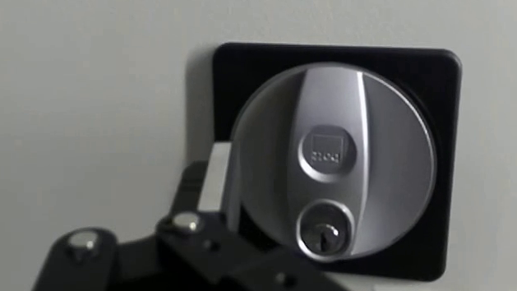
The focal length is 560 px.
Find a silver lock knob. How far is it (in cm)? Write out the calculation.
Position in the image: (336, 163)
Edges: (240, 115), (425, 208)
Span in pixels = sqrt((425 - 240)^2 + (208 - 115)^2) = 207 px
Actual span ≈ 7.9 cm
Distance = focal length * actual span / span in pixels = 560 * 7.9 / 207 = 21.4 cm
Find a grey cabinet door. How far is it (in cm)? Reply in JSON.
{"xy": [32, 76], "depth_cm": 23.8}
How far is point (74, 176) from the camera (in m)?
0.24
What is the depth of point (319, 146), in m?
0.21
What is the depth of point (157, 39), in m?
0.23
